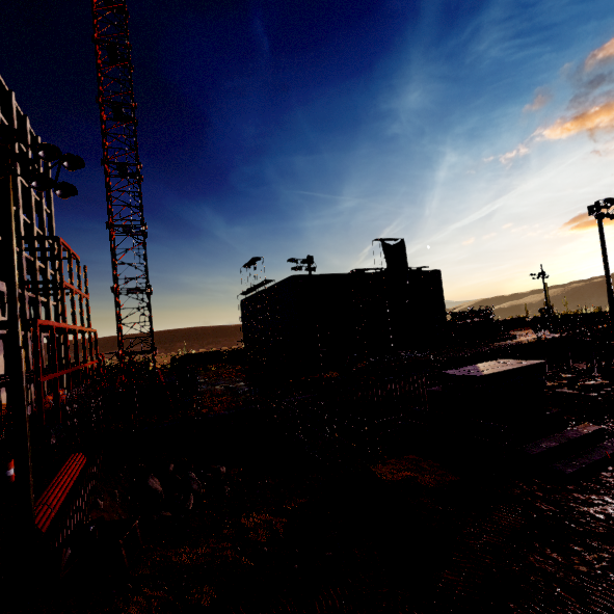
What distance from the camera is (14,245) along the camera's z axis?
29.3 ft

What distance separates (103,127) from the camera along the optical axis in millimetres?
26011

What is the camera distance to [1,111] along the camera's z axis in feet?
116

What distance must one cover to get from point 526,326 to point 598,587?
75948mm

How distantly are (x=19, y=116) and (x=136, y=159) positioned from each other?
72.5 ft

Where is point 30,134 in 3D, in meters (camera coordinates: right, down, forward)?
(-32.82, -20.48, 39.38)

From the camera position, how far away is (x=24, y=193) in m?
37.1

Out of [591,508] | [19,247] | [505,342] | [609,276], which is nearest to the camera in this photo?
[591,508]

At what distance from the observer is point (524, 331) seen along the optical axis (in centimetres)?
6379

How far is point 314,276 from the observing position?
136 feet

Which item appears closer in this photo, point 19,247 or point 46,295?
point 19,247

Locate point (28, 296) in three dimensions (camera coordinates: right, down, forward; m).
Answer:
(-28.70, -1.05, 34.04)

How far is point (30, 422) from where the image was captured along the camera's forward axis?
27.1 metres

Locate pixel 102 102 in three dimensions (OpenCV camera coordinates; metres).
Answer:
(-16.11, -16.11, 26.18)

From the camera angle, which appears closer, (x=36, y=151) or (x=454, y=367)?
(x=36, y=151)

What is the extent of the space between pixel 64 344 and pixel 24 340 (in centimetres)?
548

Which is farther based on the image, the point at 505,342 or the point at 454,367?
the point at 505,342

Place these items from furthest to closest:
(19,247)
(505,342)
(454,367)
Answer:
(505,342) > (454,367) > (19,247)

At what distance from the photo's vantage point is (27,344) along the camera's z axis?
31.4 meters

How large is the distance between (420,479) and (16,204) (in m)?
41.3

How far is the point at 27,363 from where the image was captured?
31239 millimetres

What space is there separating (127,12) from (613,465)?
44.8m

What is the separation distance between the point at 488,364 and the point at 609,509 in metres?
6.72
